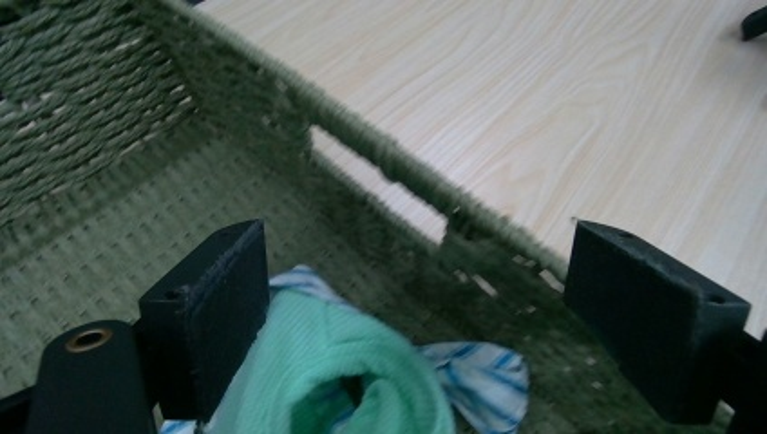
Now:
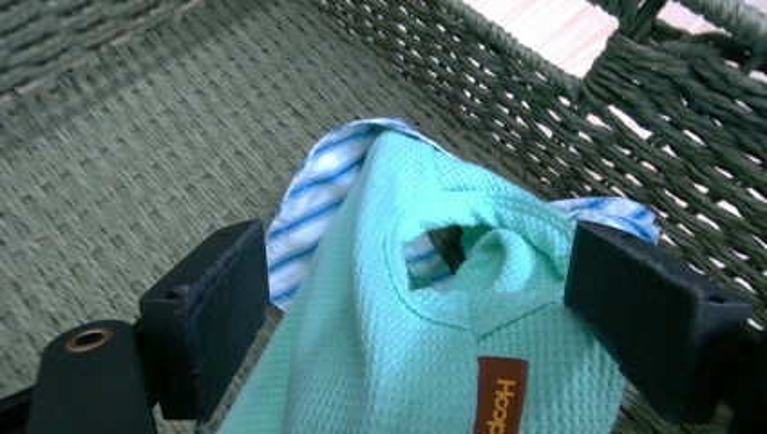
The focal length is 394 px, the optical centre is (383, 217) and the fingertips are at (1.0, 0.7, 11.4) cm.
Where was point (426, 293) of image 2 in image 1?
out of view
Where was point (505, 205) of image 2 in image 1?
[387, 355]
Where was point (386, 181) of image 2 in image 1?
[278, 342]
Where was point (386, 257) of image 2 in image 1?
[268, 427]
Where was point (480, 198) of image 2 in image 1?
[366, 348]
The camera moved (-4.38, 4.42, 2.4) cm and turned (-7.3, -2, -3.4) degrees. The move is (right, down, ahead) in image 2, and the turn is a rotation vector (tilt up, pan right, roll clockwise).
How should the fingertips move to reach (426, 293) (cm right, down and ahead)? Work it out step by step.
Same point in image 1: out of view, so can't triangulate
Depth ≈ 12.7 cm
Right of the camera = (x − centre x) × depth ÷ focal length = (426 − 383) × 12.7 ÷ 394 = 1.4 cm
Down from the camera = (y − centre y) × depth ÷ focal length = (293 − 217) × 12.7 ÷ 394 = 2.4 cm
Offset = (right, down, depth) − fingertips = (1.4, 2.4, 12.7) − (1.0, 0.7, 11.4) = (0.4, 1.7, 1.3) cm
Would closing now pinch that exact spot? no
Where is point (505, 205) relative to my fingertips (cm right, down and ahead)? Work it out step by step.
Same point in image 1: (387, 355)
Lens distortion: small
Without the rotation = (387, 355) rotated by (7.3, 2, 3.4) degrees = (394, 301)
Shift in x = 394 − 505 = -111 px
Pixels from centre = 394 − 383 = 11 px
Depth = (focal length × move right − pixels from centre × move ahead) ÷ shift = (394 × (-4.38) − 11 × 2.4) ÷ (-111) = (-1725.72 − 26.4) ÷ (-111) = -1752.12 ÷ (-111) = 15.8 cm
Right of the camera = (x − centre x) × depth ÷ focal length = (505 − 383) × 15.8 ÷ 394 = 4.9 cm
Down from the camera = (y − centre y) × depth ÷ focal length = (205 − 217) × 15.8 ÷ 394 = -0.5 cm
Offset = (right, down, depth) − fingertips = (4.9, -0.5, 15.8) − (1.0, 0.7, 11.4) = (3.9, -1.2, 4.4) cm
Would closing now pinch that exact spot? no
